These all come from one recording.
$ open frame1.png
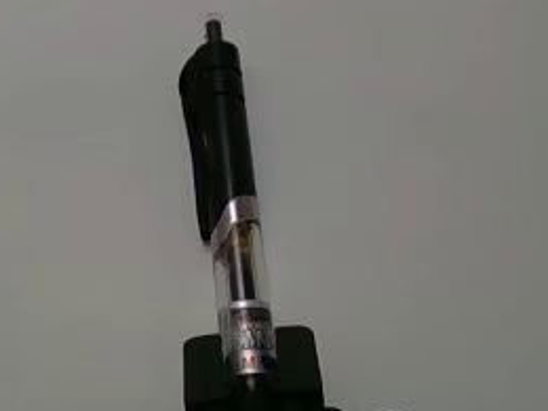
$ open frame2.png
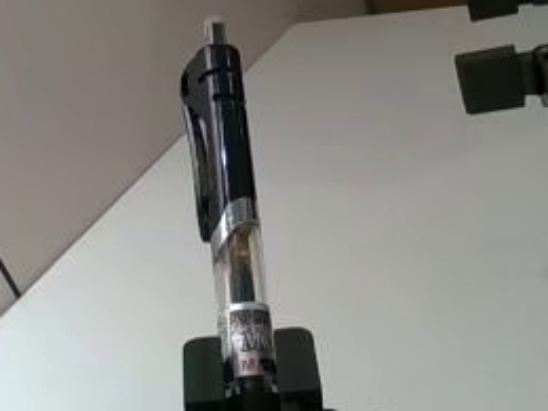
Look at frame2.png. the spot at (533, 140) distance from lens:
553 mm
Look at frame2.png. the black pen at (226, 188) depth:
183 mm
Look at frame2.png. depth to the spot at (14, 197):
580 mm
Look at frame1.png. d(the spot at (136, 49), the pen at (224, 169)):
43 mm
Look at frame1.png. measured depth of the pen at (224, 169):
182 mm
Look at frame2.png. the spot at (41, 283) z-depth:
586 mm
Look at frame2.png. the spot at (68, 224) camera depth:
625 mm
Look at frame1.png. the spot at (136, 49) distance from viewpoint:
202 mm
